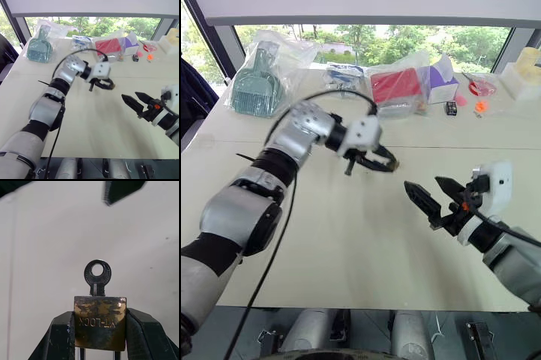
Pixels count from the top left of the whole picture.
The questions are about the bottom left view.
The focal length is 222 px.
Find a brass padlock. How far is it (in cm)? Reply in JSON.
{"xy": [100, 322], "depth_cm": 9.5}
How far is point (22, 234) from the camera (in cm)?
43.2
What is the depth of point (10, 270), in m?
0.380
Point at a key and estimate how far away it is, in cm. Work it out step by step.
Pixel: (98, 276)
Opposite edges: (84, 277), (111, 277)
Size in the image = 111 − 84 = 27 px
True size ≈ 1.3 cm
Distance from the camera = focal length × true size / size in the image = 222 × 1.3 / 27 = 10.7 cm
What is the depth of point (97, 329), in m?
0.096
